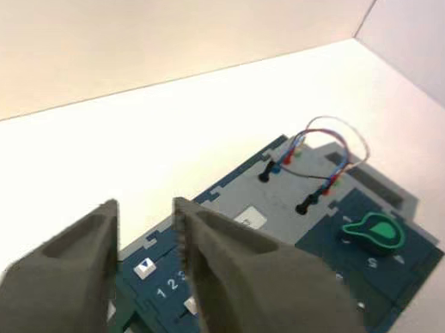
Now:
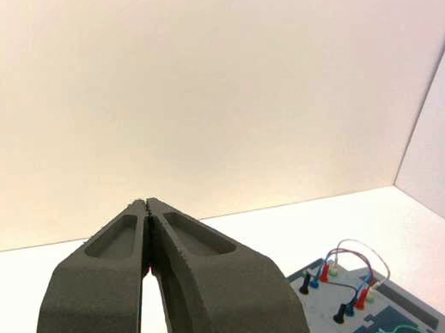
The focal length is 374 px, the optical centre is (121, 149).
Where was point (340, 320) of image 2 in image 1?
[303, 211]
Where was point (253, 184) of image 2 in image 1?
[205, 44]
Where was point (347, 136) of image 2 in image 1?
out of view
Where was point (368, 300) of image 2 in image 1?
[335, 185]
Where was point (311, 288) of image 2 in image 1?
[272, 175]
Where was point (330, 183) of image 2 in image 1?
[291, 39]
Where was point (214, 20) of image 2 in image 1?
out of view
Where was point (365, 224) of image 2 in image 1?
[324, 87]
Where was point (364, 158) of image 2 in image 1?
[333, 7]
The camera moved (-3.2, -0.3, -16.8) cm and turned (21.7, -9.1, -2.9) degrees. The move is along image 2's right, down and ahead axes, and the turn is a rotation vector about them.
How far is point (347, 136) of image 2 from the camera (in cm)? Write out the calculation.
In image 1: out of view, so can't triangulate
Depth by eye ~ 82.2 cm
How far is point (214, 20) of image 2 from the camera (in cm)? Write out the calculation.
In image 1: out of view, so can't triangulate
Depth by eye ~ 63.8 cm
